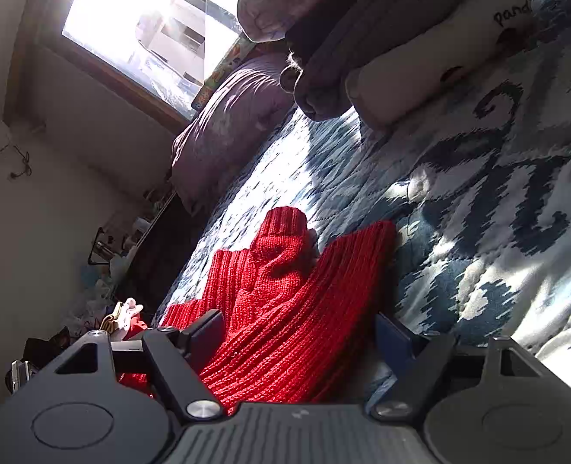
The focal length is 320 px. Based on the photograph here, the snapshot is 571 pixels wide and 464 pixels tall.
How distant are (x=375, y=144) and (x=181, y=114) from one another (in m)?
1.785

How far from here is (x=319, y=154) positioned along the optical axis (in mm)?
415

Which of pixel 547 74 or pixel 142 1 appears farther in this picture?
pixel 142 1

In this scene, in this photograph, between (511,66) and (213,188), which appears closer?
(511,66)

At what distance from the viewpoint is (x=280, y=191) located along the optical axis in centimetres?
46.9

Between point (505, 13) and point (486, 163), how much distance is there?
0.473 ft

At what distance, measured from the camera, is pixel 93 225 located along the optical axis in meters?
1.942

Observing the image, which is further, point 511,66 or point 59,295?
point 59,295

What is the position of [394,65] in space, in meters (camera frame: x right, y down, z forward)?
(0.089, -0.139, 0.232)

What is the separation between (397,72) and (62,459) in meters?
0.292

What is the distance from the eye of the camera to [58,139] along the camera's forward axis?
2024 mm

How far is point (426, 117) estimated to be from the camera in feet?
0.769

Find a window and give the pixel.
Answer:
[150,20]

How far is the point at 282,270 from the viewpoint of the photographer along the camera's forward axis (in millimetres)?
243

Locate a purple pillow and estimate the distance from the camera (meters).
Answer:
(224, 142), 1.201 meters

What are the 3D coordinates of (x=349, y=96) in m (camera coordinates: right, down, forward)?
(0.055, -0.118, 0.260)

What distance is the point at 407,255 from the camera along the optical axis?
16.6 cm

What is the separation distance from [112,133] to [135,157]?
0.252 m

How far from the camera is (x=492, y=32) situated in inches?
6.88
